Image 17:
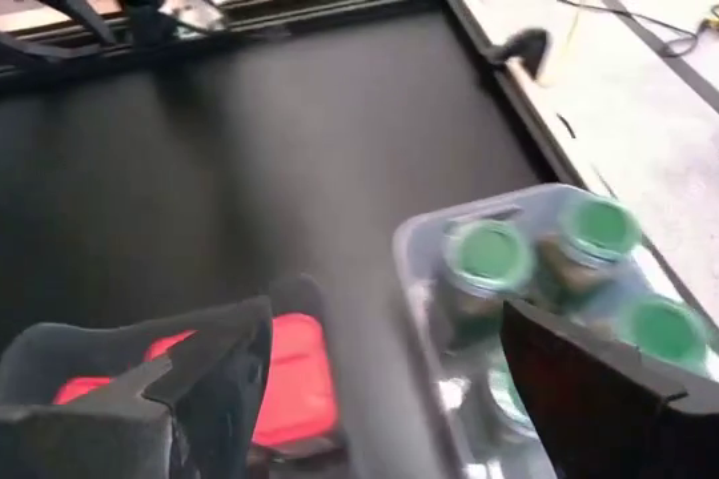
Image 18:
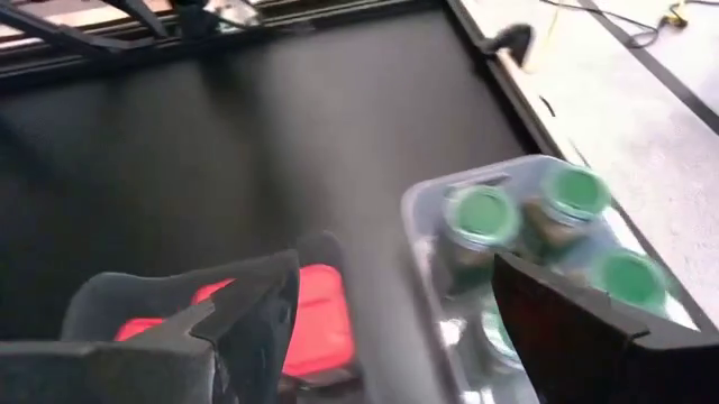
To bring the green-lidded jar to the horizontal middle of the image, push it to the left.
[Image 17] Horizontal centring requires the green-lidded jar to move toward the left.
